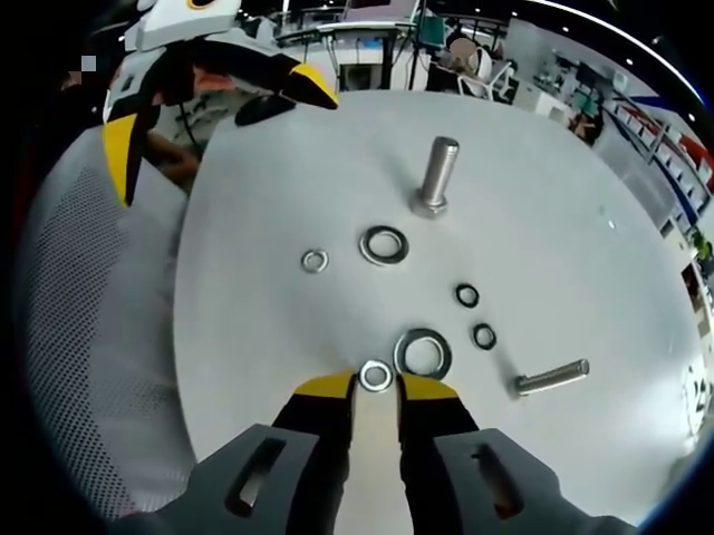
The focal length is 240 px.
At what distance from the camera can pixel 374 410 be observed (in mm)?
111

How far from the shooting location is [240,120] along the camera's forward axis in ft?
0.940

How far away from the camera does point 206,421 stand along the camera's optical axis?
9.7cm

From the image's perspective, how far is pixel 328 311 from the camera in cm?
14.1

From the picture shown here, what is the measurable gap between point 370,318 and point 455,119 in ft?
1.254

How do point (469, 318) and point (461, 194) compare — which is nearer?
point (469, 318)

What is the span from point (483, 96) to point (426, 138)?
1.953 m

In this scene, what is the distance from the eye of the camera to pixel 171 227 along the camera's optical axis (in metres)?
0.175

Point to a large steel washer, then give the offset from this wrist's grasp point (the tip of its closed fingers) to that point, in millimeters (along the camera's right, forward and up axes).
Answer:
(423, 352), offset (29, 3, 15)

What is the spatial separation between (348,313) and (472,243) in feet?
0.368

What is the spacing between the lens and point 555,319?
5.55 inches

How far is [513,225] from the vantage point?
19.2 cm

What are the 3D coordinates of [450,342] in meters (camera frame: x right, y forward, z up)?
(0.051, 0.133, -0.043)

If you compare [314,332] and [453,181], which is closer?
[314,332]

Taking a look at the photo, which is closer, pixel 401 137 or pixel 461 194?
pixel 461 194

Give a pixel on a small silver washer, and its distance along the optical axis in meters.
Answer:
(376, 376), 0.120 meters

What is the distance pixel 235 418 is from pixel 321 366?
63 mm

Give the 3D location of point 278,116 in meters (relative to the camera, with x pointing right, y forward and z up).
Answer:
(-0.144, 0.307, 0.255)

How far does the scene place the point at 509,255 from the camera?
0.171 m
